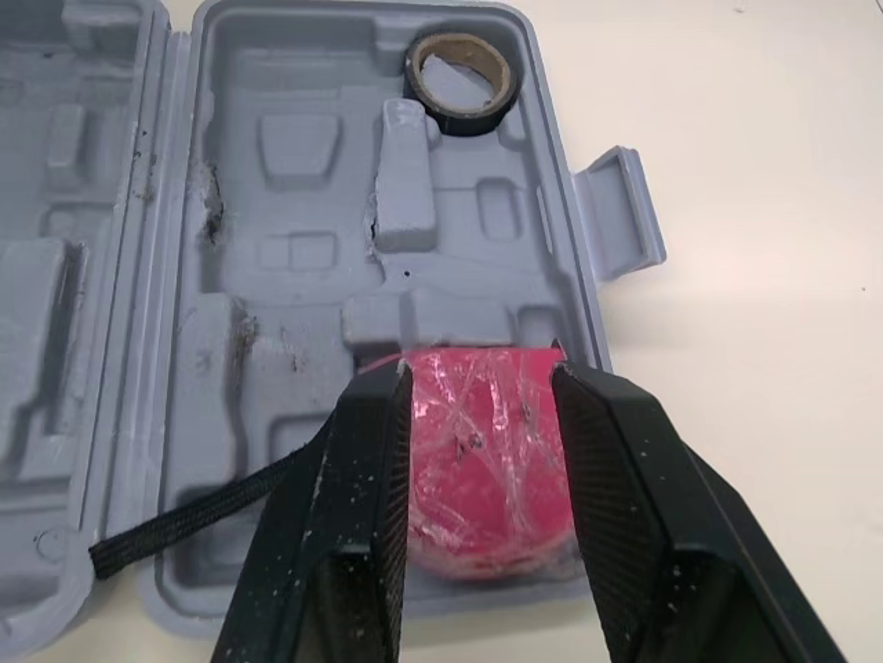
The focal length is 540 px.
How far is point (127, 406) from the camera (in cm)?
13.1
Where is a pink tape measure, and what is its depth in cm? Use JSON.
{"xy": [491, 457], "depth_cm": 13.3}
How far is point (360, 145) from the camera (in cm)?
18.2
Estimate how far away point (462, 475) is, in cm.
13.1
